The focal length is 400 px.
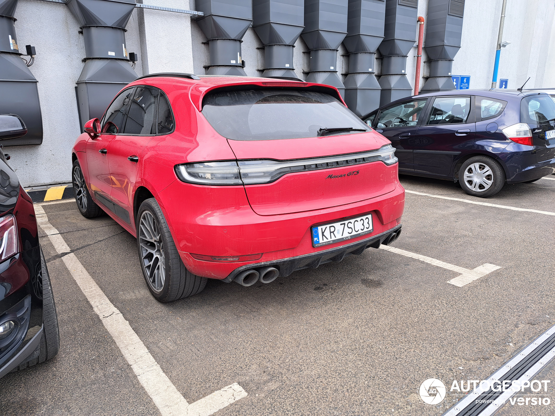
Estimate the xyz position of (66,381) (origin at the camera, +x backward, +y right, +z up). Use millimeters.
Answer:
(-2018, -1076, -885)

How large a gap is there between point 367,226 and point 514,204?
3713 millimetres

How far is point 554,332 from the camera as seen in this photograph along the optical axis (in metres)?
2.37

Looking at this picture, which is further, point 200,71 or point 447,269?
point 200,71

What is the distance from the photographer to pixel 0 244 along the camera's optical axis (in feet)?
5.37

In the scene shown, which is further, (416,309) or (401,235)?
(401,235)

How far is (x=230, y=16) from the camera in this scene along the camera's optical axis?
7277mm

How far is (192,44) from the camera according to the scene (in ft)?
26.0

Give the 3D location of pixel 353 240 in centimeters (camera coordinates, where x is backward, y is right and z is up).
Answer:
(-256, 49, -21)

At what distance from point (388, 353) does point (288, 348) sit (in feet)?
1.84

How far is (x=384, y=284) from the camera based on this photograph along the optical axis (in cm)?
304

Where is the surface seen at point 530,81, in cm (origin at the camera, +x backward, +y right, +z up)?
(-1905, 1216, 607)

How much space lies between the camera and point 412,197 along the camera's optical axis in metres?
5.78

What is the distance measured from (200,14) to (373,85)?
15.3ft

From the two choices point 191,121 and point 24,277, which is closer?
point 24,277

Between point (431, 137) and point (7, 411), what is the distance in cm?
595

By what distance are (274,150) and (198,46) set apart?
6636mm

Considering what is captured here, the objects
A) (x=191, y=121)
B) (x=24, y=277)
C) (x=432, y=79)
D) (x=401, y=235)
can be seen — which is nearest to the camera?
(x=24, y=277)

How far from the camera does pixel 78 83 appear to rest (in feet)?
20.6

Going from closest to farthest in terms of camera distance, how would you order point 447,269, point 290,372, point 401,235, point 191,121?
1. point 290,372
2. point 191,121
3. point 447,269
4. point 401,235

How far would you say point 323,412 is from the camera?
179 centimetres

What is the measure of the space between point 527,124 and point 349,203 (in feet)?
13.5

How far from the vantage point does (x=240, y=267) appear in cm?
228
